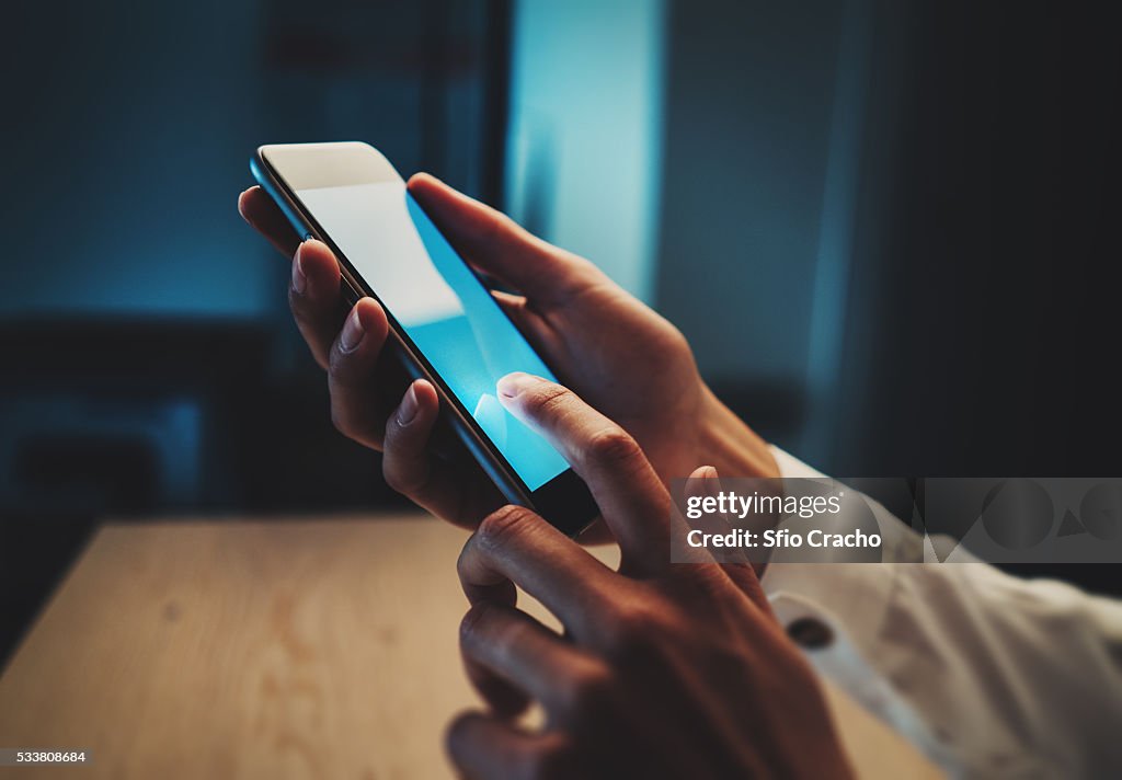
Which is farther away in this picture, the smartphone or the surface at x=607, y=475?
Options: the surface at x=607, y=475 | the smartphone
the smartphone
what is distance between the surface at x=690, y=641 and the smartphone at x=425, y=310
Options: 25.0 centimeters | 12.4 centimeters
12.4 centimeters
Work out how far the surface at x=690, y=641 is from the camera's viewpoint.
Options: 22.5 centimeters | 11.7 centimeters
22.5 centimeters
Could you check if the surface at x=711, y=594 is closer to the camera than 40 centimeters?
Options: Yes | No
Yes
What distance is the surface at x=705, y=573 from the camera at?
Options: 11.4 centimeters | 23.3 centimeters
23.3 centimeters
what's the real distance the surface at x=711, y=594 to the surface at x=607, y=475
Options: 2.2 centimeters | 3.3 centimeters
3.3 centimeters
